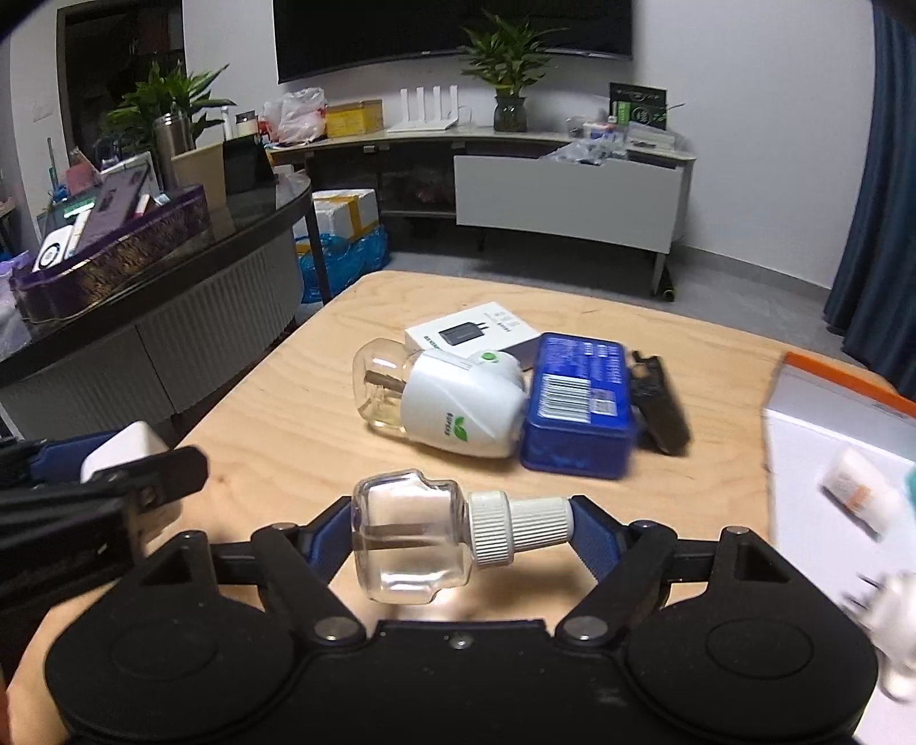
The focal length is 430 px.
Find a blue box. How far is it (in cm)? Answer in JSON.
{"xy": [580, 428], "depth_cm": 18.9}
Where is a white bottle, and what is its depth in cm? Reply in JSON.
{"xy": [421, 536], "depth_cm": 11.0}
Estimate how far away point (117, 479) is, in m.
0.088
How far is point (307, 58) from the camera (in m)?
1.138
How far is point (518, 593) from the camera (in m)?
0.161
